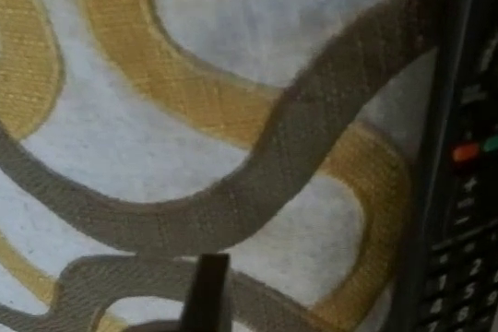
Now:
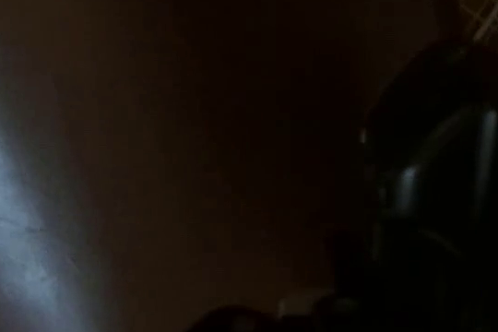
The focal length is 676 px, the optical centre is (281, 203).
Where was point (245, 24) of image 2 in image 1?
out of view
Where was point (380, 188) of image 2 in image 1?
moved
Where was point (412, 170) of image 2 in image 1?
moved
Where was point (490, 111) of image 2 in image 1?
moved
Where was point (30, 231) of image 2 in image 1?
out of view
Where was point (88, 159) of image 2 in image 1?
out of view
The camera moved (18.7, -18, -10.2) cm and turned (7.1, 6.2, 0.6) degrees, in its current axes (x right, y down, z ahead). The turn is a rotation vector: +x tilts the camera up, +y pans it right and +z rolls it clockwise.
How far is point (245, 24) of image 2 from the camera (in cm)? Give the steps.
Same point in image 1: out of view, so can't triangulate
Depth by eye: about 18.5 cm
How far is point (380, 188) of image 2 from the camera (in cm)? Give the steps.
Same point in image 1: it moved, so can't triangulate
Depth by eye: about 13.2 cm
